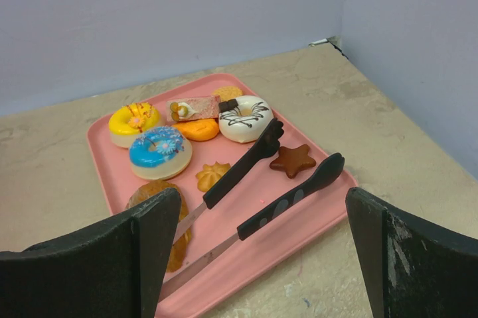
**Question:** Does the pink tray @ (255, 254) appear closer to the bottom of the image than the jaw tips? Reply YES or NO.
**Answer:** YES

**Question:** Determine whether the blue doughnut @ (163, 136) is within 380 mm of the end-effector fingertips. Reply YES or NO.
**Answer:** YES

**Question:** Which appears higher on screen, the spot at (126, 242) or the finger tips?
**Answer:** the finger tips

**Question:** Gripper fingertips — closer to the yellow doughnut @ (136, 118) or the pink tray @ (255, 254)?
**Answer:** pink tray

